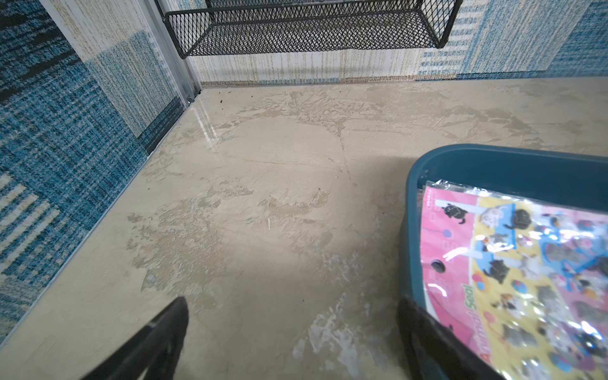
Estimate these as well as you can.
Query: Estimate the camera's range to the spot at pixel (378,309). Use centimeters.
Result: About 15.2 cm.
Query: Estimate the camera's range to the spot at pixel (212,269). Use centimeters.
Result: About 18.2 cm.
Query: Estimate the camera's range to the spot at pixel (87,325). Use centimeters.
Result: About 16.5 cm.
Query: Estimate the camera's range to the spot at pixel (158,192). Use centimeters.
Result: About 24.7 cm.
Query: Estimate the camera's range to the spot at pixel (324,219). Use centimeters.
Result: About 20.2 cm.
Query: Estimate the camera's range to the spot at pixel (466,252). Use centimeters.
Result: About 13.4 cm.
Query: What distance separates the spot at pixel (155,220) from the camera (centimeters)?
Result: Looks like 22.2 cm.
